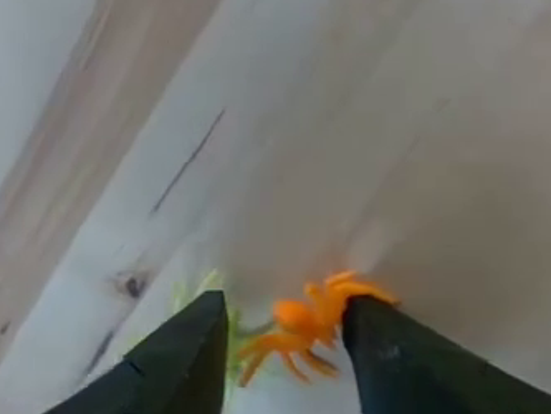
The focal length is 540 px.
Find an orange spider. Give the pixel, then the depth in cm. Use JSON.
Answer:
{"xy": [306, 322], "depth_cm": 9.8}

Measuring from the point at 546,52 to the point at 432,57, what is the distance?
0.015 meters

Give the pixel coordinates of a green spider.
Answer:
(234,327)

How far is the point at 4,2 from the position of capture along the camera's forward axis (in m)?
0.090

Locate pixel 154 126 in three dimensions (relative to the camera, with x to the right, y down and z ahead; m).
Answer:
(-0.021, -0.014, 0.092)

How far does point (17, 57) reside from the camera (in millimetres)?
93

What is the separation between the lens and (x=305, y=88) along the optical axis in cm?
8.5

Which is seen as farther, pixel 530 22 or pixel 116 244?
pixel 116 244

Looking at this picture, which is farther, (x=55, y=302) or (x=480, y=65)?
(x=55, y=302)

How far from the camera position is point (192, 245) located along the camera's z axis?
0.322 feet

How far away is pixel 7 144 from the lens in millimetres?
99

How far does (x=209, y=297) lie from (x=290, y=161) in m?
0.030

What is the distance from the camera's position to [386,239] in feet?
0.296

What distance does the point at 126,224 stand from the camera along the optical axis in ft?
0.327

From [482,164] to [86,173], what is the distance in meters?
0.068

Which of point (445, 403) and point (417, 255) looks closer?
point (445, 403)

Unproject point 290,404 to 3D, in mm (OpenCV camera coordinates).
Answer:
(3, 39, 105)

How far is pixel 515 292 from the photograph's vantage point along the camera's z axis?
0.089 m

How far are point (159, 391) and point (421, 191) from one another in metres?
0.050
